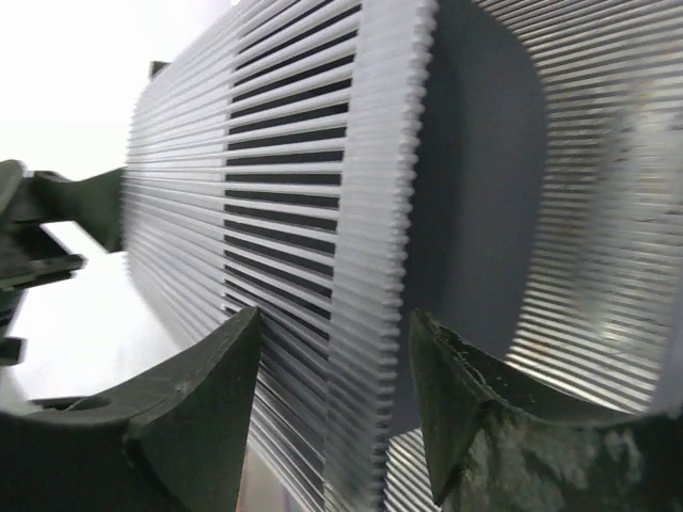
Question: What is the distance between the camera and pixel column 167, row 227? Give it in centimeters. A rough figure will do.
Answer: 24 centimeters.

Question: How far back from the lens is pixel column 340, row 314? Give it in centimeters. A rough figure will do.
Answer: 11 centimeters.

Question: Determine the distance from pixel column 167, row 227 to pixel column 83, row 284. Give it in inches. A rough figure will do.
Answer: 24 inches.

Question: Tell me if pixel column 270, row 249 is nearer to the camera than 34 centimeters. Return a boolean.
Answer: True

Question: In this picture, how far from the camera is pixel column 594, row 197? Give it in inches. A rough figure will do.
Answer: 12 inches.

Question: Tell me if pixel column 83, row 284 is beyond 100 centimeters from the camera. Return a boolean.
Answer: False

